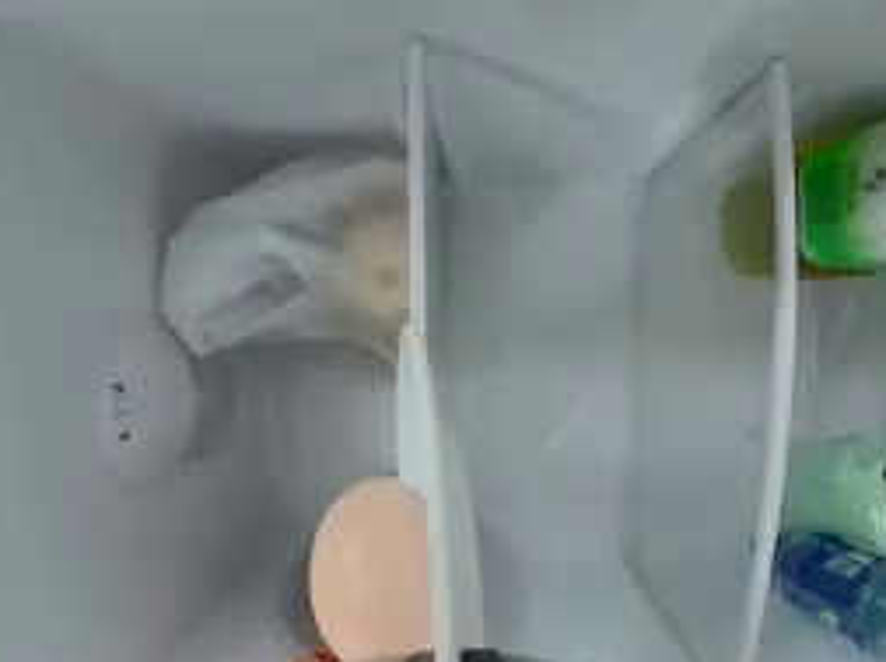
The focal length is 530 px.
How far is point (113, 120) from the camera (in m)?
0.270
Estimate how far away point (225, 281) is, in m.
0.347
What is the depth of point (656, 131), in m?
0.356
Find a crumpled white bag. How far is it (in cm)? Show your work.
Pixel: (271, 260)
Edges: (283, 166), (283, 341)
Size in pixels = 341 − 166 = 175 px
Actual size ≈ 12.9 cm
Distance = focal length × actual size ÷ size in pixels = 530 × 12.9 ÷ 175 = 39.1 cm
